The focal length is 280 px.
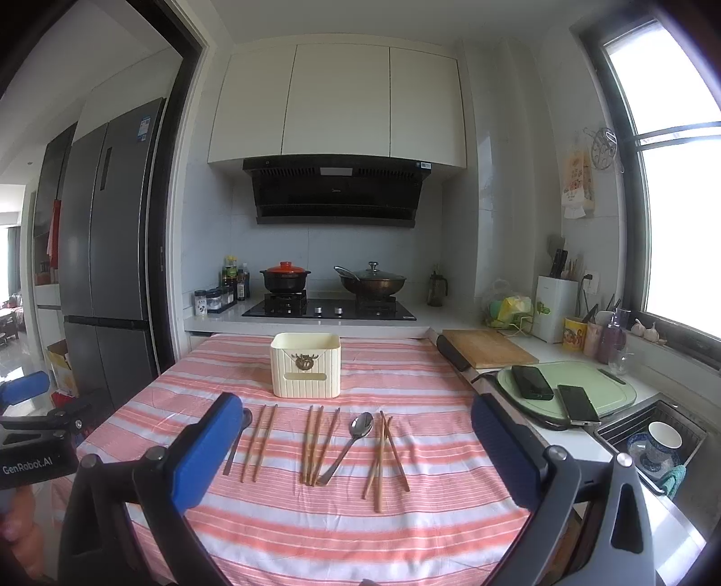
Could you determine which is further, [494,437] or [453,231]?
[453,231]

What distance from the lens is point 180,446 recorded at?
0.229ft

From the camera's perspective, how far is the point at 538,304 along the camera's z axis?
0.94 m

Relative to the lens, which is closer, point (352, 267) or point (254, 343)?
point (254, 343)

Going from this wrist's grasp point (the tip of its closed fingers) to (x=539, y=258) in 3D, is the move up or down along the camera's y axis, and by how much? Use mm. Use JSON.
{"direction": "up", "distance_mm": 258}

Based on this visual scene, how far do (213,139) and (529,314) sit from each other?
164.5 cm

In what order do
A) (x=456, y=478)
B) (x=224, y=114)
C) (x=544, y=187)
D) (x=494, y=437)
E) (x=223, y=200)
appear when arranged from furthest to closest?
1. (x=223, y=200)
2. (x=224, y=114)
3. (x=544, y=187)
4. (x=456, y=478)
5. (x=494, y=437)

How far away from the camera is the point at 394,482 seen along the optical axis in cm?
37.2

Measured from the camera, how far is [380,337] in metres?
1.08

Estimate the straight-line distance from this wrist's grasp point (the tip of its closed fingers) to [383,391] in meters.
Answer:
0.57

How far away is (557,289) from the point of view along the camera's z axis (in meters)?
0.83

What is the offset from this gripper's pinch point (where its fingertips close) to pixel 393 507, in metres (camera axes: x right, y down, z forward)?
(0.052, 0.241, 0.190)

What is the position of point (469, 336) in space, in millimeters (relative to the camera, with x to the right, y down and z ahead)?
(387, 85, 888)

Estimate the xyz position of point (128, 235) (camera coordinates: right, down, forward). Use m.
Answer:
(-1.003, -0.335, 0.878)

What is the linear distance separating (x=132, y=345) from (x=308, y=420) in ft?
3.43

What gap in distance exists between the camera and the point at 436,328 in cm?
105.8

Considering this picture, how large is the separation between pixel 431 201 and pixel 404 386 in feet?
4.09

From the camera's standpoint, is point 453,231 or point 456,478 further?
point 453,231

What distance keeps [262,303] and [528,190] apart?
139.6cm

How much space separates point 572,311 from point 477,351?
520mm

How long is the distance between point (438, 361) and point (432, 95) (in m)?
1.28

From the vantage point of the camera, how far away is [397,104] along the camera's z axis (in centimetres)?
106.3

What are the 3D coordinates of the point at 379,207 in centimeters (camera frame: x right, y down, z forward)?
(12.5, -55.9, 141.5)

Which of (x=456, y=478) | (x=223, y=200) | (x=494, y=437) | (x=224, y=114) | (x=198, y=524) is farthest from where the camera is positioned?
(x=223, y=200)

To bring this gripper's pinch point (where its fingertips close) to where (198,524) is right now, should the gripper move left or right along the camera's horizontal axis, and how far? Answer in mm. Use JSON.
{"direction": "left", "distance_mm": 211}

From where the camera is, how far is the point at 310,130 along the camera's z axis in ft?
3.53

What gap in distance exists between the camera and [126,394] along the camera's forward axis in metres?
1.03
